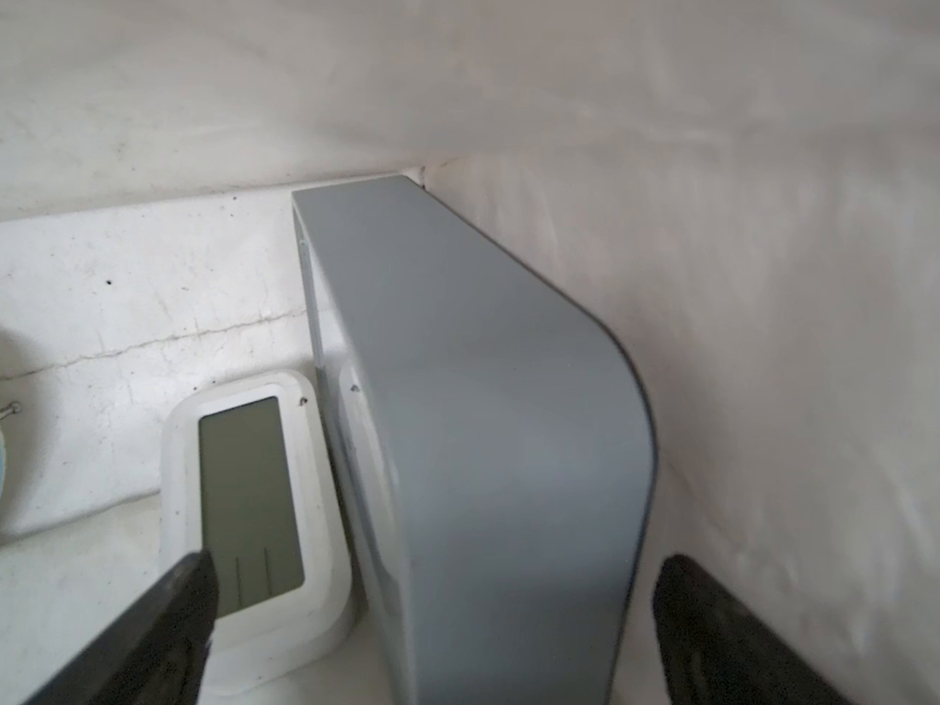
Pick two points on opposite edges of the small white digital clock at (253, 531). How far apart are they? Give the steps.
Physical size ≈ 5.8 cm
Edges: (161, 551), (339, 514)
Apparent size = √((339 − 161)² + (551 − 514)²) = 182 px
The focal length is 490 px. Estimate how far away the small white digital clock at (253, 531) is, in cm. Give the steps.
Depth = focal length × physical size ÷ apparent size = 490 × 5.8 ÷ 182 = 15.6 cm
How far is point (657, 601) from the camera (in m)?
0.095
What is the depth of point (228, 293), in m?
0.202
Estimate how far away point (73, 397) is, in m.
0.194
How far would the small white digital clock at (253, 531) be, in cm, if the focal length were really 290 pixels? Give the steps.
Depth = focal length × physical size ÷ apparent size = 290 × 5.8 ÷ 182 = 9.2 cm
